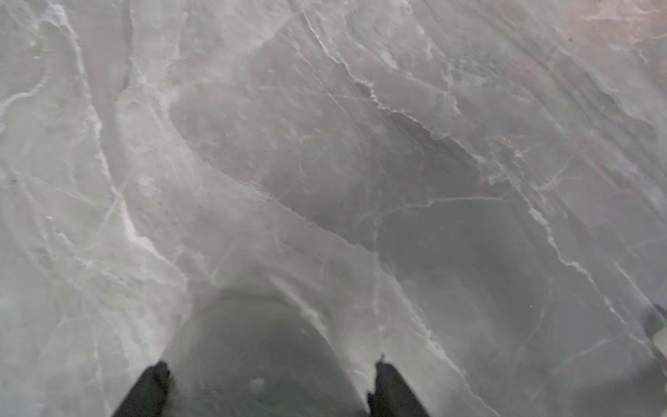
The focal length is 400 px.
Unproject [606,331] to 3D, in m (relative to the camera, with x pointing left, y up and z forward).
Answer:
(-0.134, -0.056, 0.245)

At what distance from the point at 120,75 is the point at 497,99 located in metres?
0.228

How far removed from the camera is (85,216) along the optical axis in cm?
20.3

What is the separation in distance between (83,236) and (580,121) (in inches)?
11.49

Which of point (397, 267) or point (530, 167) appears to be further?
point (530, 167)

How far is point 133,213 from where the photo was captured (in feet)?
0.684

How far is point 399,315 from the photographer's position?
8.92 inches

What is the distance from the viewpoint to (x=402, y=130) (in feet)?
0.807

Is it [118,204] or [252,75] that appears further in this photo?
[252,75]

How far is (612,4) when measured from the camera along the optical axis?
289 mm

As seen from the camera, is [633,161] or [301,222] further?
[633,161]

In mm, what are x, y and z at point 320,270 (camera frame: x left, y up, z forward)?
(9, -29, 223)

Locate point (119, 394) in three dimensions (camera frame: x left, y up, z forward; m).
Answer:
(0.106, -0.085, 0.193)

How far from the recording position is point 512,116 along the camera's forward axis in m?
0.260

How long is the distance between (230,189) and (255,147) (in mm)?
27

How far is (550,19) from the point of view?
27.9cm

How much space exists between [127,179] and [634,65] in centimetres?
31.3

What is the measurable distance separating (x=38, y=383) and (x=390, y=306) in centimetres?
18.2

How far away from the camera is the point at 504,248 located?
0.243 metres

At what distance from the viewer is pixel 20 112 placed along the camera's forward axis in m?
0.205

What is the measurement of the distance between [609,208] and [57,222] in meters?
0.305
